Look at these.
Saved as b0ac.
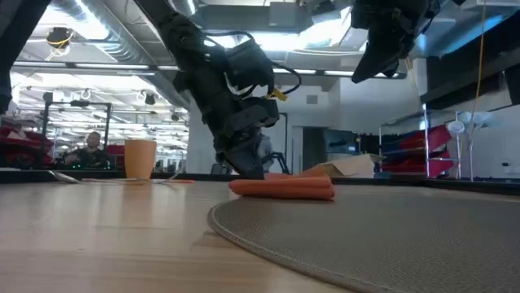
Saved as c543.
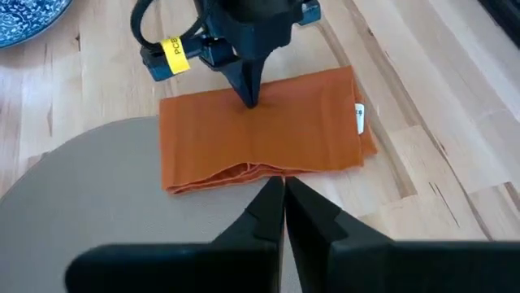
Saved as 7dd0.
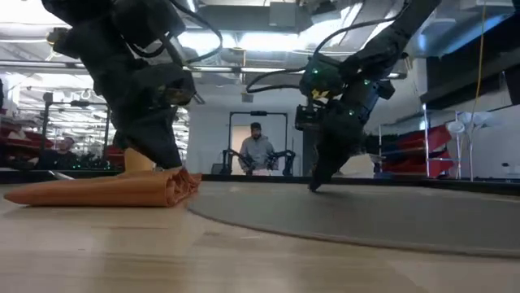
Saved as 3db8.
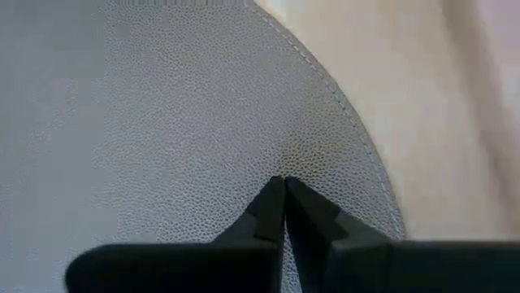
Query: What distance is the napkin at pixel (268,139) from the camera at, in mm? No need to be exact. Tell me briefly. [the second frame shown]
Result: Roughly 297 millimetres.
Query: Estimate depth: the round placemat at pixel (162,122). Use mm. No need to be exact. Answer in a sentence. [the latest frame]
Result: That's 120 millimetres.
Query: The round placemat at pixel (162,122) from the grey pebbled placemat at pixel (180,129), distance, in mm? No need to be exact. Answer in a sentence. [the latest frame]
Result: That's roughly 9 millimetres.
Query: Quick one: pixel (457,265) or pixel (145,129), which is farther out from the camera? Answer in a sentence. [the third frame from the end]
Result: Pixel (145,129), it's more distant.
